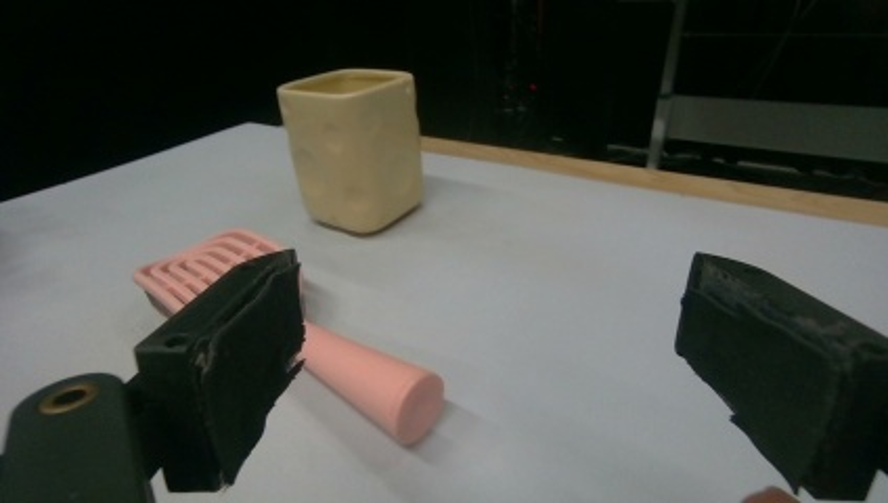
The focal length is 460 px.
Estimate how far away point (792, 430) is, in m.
0.07
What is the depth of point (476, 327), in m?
0.26
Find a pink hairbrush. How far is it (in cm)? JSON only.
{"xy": [392, 390], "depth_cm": 18.5}
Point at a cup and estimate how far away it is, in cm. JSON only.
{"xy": [346, 107], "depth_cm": 30.4}
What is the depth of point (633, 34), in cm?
152.5
